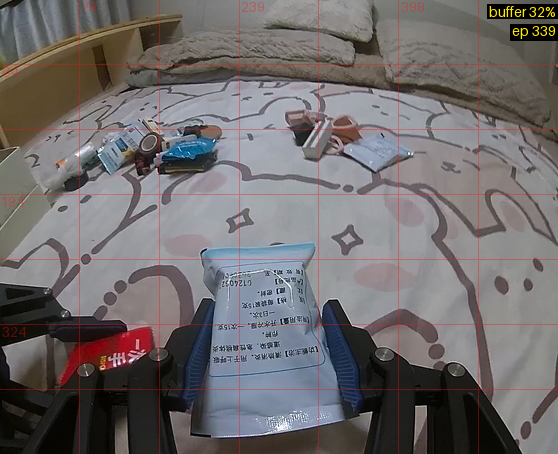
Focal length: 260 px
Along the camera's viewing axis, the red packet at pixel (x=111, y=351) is 12.2cm out.
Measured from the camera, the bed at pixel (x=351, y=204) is 25.4cm away.
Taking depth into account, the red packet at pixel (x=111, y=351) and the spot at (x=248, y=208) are 17.9cm apart.
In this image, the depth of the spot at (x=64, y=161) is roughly 32.6cm.
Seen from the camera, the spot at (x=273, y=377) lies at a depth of 8.6cm.
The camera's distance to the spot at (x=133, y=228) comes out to 24.5cm.
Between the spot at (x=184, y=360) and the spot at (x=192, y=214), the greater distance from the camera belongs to the spot at (x=192, y=214).
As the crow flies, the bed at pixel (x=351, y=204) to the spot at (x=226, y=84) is 61.8cm.
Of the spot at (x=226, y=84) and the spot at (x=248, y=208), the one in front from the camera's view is the spot at (x=248, y=208).
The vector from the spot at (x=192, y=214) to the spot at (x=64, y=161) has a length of 31.9cm.
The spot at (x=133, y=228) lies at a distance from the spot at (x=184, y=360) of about 21.8cm.
